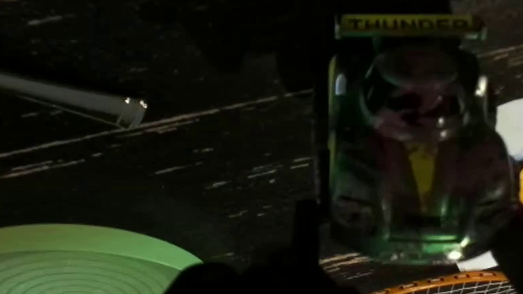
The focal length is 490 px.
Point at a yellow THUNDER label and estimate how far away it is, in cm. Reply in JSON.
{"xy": [358, 24], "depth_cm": 14.9}
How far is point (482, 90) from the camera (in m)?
0.140
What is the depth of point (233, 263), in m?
0.296
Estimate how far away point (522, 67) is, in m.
0.208
